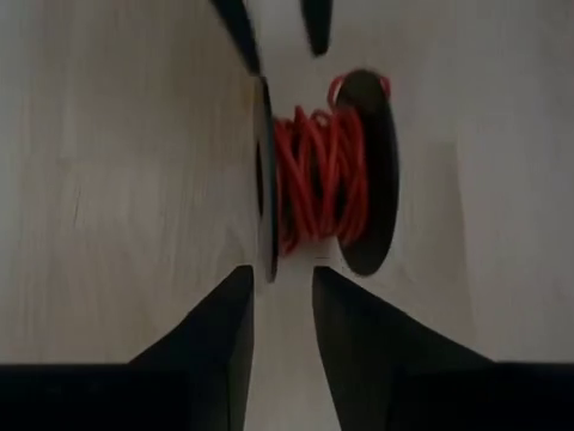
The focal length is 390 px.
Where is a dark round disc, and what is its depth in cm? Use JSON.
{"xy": [361, 95], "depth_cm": 11.8}
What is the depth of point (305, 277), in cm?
15.7
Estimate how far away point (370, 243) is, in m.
0.117
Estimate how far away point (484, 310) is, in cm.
15.6
